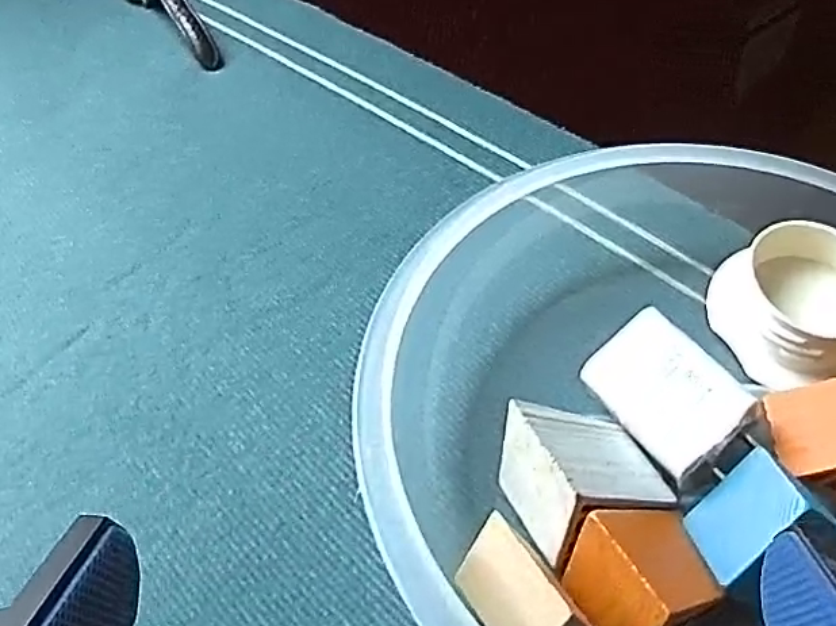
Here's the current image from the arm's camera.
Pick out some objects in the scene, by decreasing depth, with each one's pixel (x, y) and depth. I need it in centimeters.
1. white block: [662, 386]; 21.9 cm
2. blue block: [733, 526]; 19.4 cm
3. natural wooden block: [556, 467]; 18.1 cm

